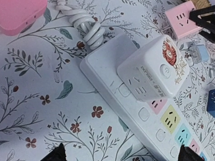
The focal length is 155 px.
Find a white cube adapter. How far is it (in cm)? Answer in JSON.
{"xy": [155, 71], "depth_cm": 14.5}
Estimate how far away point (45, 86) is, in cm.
17.1
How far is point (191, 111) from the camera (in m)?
0.294
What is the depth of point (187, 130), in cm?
23.3
